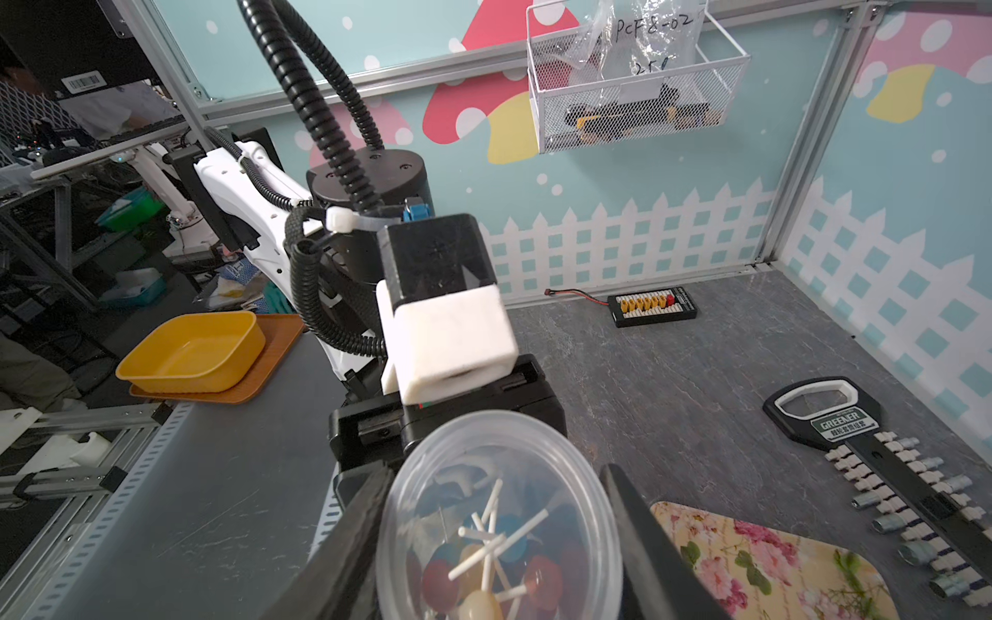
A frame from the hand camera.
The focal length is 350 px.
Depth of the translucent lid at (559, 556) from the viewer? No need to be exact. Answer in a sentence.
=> The translucent lid at (559, 556) appears at a camera distance of 3 inches.
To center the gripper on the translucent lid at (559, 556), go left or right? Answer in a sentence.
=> In the photo, the translucent lid at (559, 556) is found to the right of the gripper.
